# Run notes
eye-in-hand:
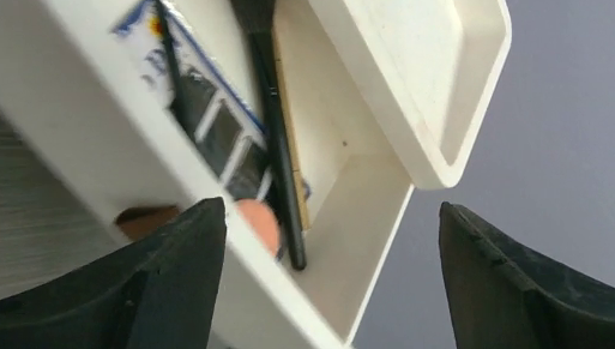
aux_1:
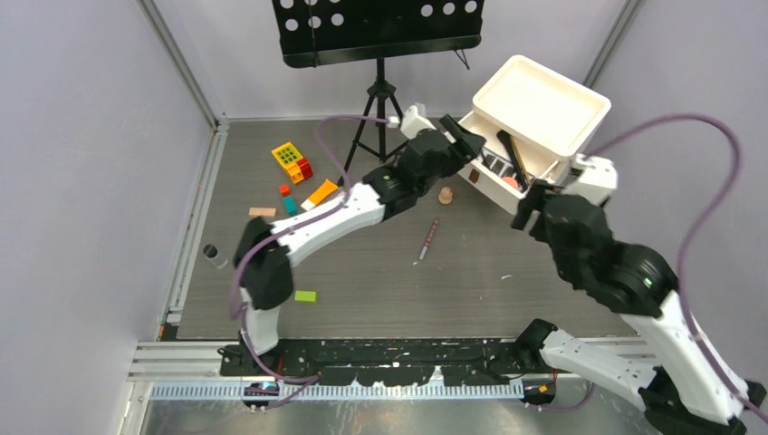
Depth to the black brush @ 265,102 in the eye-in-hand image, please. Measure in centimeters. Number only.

32.2

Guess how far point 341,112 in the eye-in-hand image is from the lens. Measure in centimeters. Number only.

37.8

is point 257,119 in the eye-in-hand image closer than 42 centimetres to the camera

yes

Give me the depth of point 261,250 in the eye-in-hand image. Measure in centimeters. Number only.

22.9

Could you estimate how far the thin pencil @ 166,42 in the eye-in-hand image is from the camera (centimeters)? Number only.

26.9

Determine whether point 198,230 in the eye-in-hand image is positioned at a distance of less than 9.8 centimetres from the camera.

no

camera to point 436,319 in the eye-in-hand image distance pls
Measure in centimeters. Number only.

58.5

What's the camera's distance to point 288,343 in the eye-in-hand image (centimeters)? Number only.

26.3

